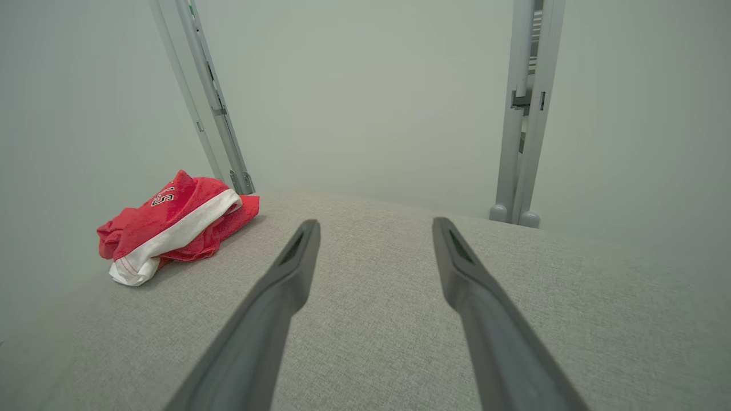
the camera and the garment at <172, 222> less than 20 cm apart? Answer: Nope
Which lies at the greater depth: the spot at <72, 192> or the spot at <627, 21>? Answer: spot at <72, 192>
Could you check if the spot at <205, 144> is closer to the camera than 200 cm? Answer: Yep
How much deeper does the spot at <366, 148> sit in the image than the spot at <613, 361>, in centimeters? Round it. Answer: 63
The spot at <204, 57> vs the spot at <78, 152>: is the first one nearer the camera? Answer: Nope
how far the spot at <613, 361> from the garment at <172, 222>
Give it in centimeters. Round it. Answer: 47
